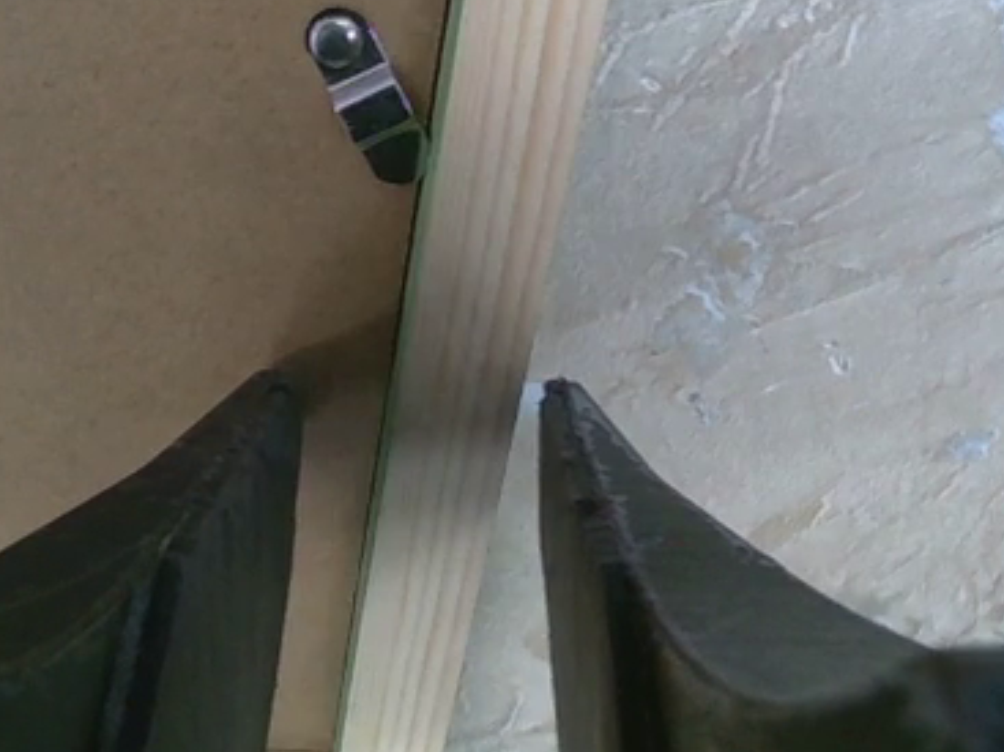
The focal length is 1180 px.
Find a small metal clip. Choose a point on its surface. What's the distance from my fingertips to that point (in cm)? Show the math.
Where the fingertips would meet: pixel (419, 401), depth ~ 14.8 cm
Small metal clip: pixel (340, 34), depth ~ 13.0 cm
Forward = object depth - fingertip depth = 13.0 - 14.8 = -1.8 cm
Right of the fingertips ~ -0.8 cm
Down from the fingertips ~ -4.3 cm
Total distance = sqrt(forward**2 + right**2 + down**2) = sqrt((-1.8)**2 + (-0.8)**2 + (-4.3)**2) = 4.7 cm
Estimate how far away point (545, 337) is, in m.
0.164
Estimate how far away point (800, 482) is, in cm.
18.0
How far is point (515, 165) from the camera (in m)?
0.135
